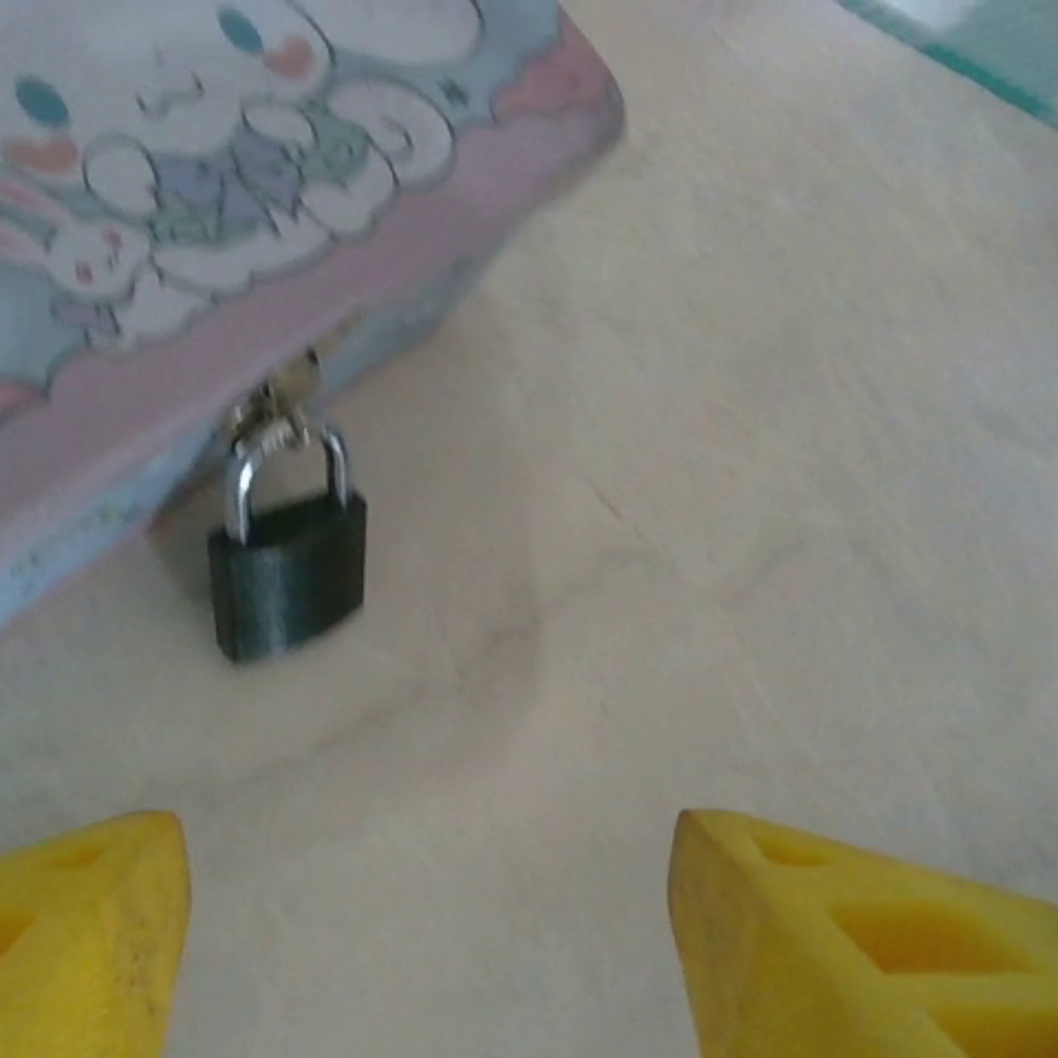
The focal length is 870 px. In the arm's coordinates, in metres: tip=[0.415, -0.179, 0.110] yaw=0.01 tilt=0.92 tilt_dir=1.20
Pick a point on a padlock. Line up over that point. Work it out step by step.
Padlock: pixel (285, 563)
Spot straight below the gripper: (225, 866)
Error right in the image ≈ 0.000 m
Error up in the image ≈ 0.052 m
Image right, in the arm's axes = (cos(yaw), sin(yaw)) = (cos(0.01), sin(0.01)) = (1.000, 0.010)
Image up, in the arm's axes = (-sin(yaw), cos(yaw)) = (-0.010, 1.000)
Move = error right × image right + error up × image up = 0.000 × (1.000, 0.010) + 0.052 × (-0.010, 1.000) = (-0.001, 0.052) m
New position = tip + move = (0.415, -0.179) + (-0.001, 0.052) = (0.414, -0.127) m
Distance to move = √((-0.001)² + 0.052²) = 0.052 m
Lined up already (within 0.02 m)? 0.052 ≥ 0.02, so no
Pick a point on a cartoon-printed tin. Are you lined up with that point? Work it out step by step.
Cartoon-printed tin: pixel (34, 230)
Spot straight below the gripper: (225, 866)
Error right in the image ≈ -0.050 m
Error up in the image ≈ 0.075 m
Image right, in the arm's axes = (cos(yaw), sin(yaw)) = (cos(0.01), sin(0.01)) = (1.000, 0.010)
Image up, in the arm's axes = (-sin(yaw), cos(yaw)) = (-0.010, 1.000)
Move = error right × image right + error up × image up = -0.050 × (1.000, 0.010) + 0.075 × (-0.010, 1.000) = (-0.051, 0.074) m
New position = tip + move = (0.415, -0.179) + (-0.051, 0.074) = (0.364, -0.105) m
Distance to move = √((-0.051)² + 0.074²) = 0.090 m
Lined up (within 0.02 m)? 0.090 ≥ 0.02, so no
